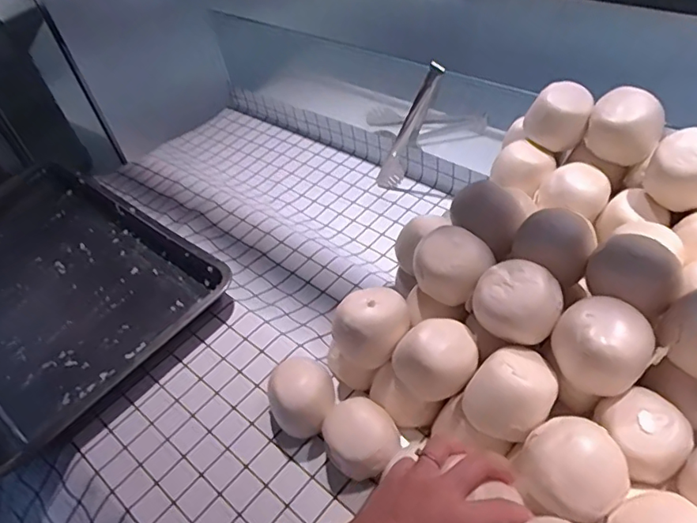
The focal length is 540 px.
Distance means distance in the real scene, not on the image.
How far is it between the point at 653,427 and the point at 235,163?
0.988 metres

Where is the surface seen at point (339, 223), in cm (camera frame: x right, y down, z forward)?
(-1.8, -7.4, 106.0)

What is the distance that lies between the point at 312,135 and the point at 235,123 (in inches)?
8.30

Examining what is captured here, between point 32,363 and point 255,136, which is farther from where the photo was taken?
point 255,136

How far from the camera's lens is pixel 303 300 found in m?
0.877

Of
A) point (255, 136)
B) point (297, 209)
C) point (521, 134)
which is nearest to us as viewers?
point (521, 134)

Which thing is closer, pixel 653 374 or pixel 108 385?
pixel 653 374

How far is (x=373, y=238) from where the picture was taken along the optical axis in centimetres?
102.0

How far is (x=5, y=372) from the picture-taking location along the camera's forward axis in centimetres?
81.6

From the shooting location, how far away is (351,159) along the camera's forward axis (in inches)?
46.18

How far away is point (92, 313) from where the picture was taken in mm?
884

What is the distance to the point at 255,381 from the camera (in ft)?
2.402

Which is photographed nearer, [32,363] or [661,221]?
[661,221]

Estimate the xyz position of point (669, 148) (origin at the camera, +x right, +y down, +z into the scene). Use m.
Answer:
(0.370, -0.130, 0.617)

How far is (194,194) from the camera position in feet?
3.683

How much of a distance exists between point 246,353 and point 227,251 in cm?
28.5

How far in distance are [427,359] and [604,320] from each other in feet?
0.589

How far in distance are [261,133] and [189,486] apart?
0.854 m

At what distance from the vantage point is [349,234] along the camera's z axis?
1.029 meters

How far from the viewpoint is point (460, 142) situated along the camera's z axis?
1.176 m

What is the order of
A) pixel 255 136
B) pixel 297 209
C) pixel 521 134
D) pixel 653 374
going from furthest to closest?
pixel 255 136
pixel 297 209
pixel 521 134
pixel 653 374

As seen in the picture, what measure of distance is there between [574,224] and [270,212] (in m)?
0.638

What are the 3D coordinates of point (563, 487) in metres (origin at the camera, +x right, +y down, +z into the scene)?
(0.185, 0.195, 0.462)
